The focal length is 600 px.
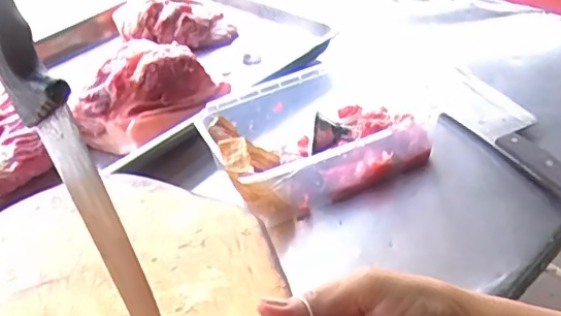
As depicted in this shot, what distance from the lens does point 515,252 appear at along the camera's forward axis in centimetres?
58.1

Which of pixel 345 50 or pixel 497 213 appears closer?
pixel 497 213

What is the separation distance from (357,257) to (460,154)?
19.0cm

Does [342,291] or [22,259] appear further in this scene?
[22,259]

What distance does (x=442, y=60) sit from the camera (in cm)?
101.6

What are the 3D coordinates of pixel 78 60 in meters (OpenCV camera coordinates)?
(-0.344, -0.166, 1.020)

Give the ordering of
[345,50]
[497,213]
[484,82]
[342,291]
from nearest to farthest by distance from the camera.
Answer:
[342,291]
[497,213]
[484,82]
[345,50]

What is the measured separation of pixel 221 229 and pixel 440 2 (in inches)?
26.99

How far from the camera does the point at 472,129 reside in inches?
28.40

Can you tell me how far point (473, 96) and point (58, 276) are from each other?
54.0 cm

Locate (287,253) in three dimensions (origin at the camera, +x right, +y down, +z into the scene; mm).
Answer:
(7, 100, 625)

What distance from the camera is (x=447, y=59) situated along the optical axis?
1.009 meters

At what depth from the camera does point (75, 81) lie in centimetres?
102.3

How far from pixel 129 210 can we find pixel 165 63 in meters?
0.264

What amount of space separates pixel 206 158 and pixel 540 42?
1.918ft

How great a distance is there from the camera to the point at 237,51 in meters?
0.935

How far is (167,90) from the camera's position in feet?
2.418

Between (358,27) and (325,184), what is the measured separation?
1.709 ft

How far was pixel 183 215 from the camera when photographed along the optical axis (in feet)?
1.716

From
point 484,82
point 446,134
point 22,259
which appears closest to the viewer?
point 22,259

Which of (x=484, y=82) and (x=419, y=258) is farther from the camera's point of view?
(x=484, y=82)

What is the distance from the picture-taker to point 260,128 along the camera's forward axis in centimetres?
72.1

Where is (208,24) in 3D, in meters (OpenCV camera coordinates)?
(-0.113, -0.211, 0.945)
